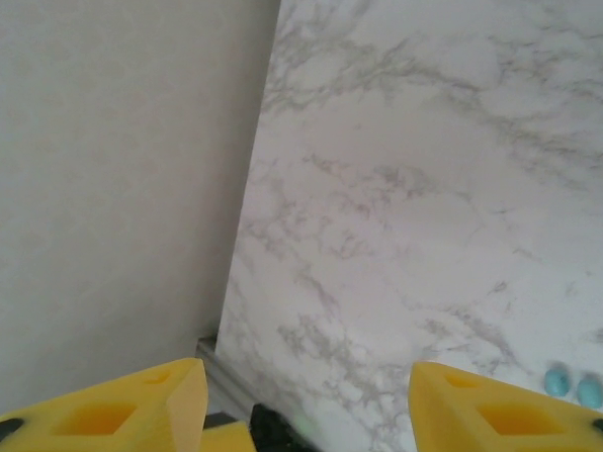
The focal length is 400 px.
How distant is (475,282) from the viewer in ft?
1.272

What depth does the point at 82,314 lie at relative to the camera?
0.629 metres

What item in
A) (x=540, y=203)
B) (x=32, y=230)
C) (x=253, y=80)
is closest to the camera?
(x=540, y=203)

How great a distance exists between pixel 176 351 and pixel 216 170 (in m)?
0.352

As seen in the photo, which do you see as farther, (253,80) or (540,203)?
(253,80)

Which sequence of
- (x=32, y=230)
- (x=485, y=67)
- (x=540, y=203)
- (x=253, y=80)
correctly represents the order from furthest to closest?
1. (x=253, y=80)
2. (x=32, y=230)
3. (x=485, y=67)
4. (x=540, y=203)

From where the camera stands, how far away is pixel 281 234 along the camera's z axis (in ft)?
2.040

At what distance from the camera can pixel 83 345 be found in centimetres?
63.8

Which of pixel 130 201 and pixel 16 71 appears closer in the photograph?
pixel 16 71

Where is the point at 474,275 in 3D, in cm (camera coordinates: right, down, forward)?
(17.1, 4.9, 38.9)

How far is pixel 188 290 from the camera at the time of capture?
0.747 m

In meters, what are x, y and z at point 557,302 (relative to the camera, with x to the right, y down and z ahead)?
(0.219, 0.066, 0.333)

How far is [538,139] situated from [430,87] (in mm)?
138

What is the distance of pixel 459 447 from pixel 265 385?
59.9 cm

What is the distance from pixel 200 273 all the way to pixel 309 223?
28.6cm

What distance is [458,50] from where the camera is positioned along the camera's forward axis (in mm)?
422

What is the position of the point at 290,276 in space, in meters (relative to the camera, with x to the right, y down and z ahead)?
(-0.016, 0.076, 0.596)

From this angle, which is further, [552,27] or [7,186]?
[7,186]

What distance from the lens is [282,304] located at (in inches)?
23.76

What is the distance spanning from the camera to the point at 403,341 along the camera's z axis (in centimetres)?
44.3

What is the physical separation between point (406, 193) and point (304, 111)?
236 mm

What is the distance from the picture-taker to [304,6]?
63.1 cm

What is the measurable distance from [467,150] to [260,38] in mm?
505
